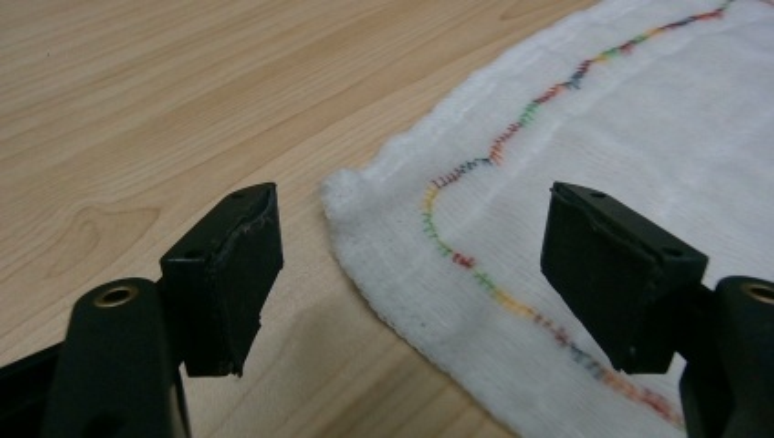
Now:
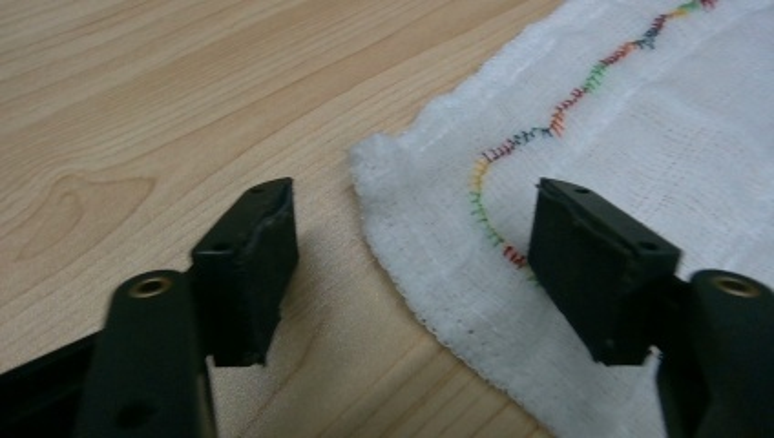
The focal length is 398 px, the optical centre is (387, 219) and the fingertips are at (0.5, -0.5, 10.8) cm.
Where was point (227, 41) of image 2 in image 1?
[220, 90]
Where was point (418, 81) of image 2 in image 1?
[381, 121]
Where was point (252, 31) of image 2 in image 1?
[242, 82]
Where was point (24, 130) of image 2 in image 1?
[51, 169]
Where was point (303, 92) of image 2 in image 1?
[284, 133]
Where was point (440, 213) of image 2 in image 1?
[396, 231]
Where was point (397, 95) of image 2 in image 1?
[362, 134]
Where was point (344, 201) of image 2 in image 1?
[316, 224]
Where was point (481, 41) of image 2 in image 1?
[434, 85]
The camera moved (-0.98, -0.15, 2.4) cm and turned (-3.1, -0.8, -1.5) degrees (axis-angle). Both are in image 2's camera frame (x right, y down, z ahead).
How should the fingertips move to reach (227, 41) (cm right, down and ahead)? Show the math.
Same point in image 1: (220, 90)
Lens distortion: small, but there's too little parallax to triangulate reliably
Depth by eye ≈ 14.0 cm
Right of the camera = (x - centre x) * depth / focal length = (227 - 387) * 14.0 / 398 = -5.6 cm
Down from the camera = (y - centre y) * depth / focal length = (41 - 219) * 14.0 / 398 = -6.3 cm
Offset = (right, down, depth) - fingertips = (-5.6, -6.3, 14.0) - (0.5, -0.5, 10.8) = (-6.1, -5.8, 3.2) cm
Would the fingertips close on that exact spot? no
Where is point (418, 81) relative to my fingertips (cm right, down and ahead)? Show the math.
Same point in image 1: (381, 121)
Lens distortion: small
Without the rotation = (381, 121) rotated by (3.1, 0.8, 1.5) degrees = (389, 98)
Parallax in x = 389 - 418 = -29 px
Pixels from centre = 389 - 387 = 2 px
Depth = (focal length * move right - pixels from centre * move ahead) / parallax = (398 * (-0.98) - 2 * 2.4) / (-29) = (-390.04 - 4.8) / (-29) = -394.84 / (-29) = 13.6 cm
Right of the camera = (x - centre x) * depth / focal length = (418 - 387) * 13.6 / 398 = 1.1 cm
Down from the camera = (y - centre y) * depth / focal length = (81 - 219) * 13.6 / 398 = -4.7 cm
Offset = (right, down, depth) - fingertips = (1.1, -4.7, 13.6) - (0.5, -0.5, 10.8) = (0.6, -4.2, 2.8) cm
Would the fingertips close on that exact spot? no
